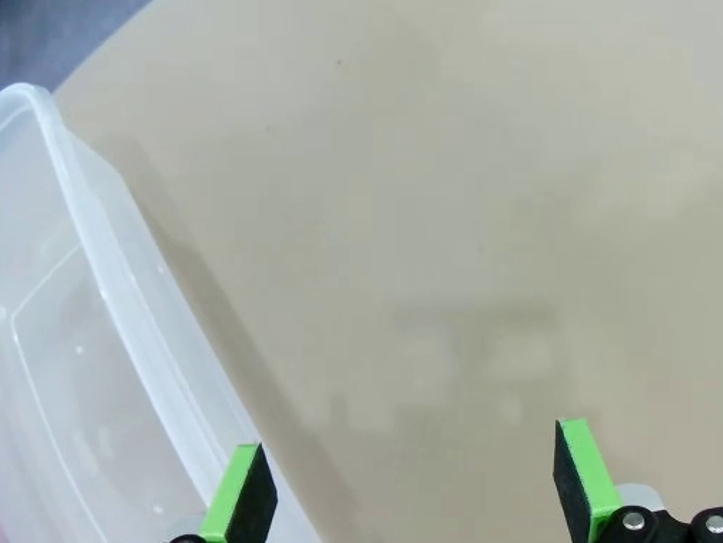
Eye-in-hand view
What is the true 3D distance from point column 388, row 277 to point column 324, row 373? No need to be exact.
6cm
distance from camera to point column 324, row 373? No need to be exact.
27cm
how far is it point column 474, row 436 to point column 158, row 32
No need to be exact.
34cm
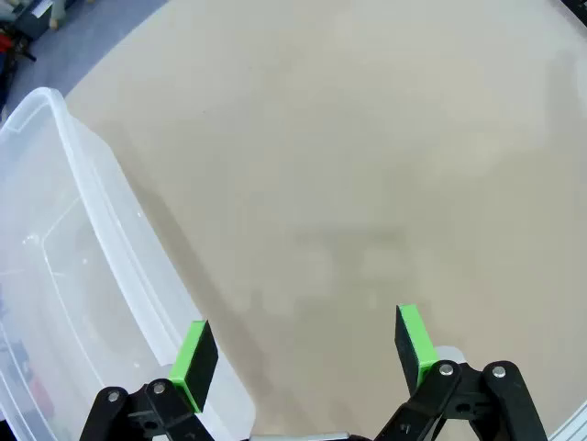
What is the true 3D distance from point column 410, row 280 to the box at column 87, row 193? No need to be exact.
23cm
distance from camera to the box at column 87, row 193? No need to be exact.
18cm
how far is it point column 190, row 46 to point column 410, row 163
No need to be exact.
24cm
